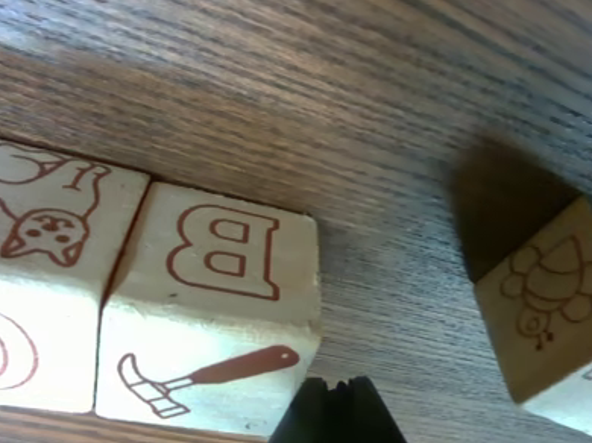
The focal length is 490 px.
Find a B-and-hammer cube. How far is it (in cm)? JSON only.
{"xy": [211, 311], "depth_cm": 7.0}
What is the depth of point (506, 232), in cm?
10.1
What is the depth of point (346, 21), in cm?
7.2
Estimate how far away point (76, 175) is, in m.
0.080
